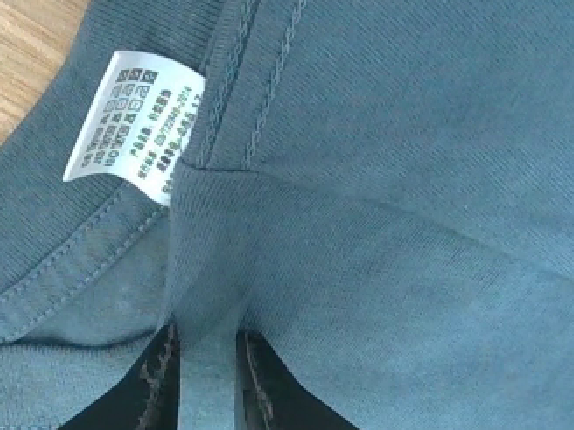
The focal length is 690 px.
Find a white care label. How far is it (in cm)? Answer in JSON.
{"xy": [139, 114], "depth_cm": 12.9}
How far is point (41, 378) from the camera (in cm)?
15.3
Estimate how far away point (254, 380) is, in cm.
11.2
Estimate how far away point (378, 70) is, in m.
0.131
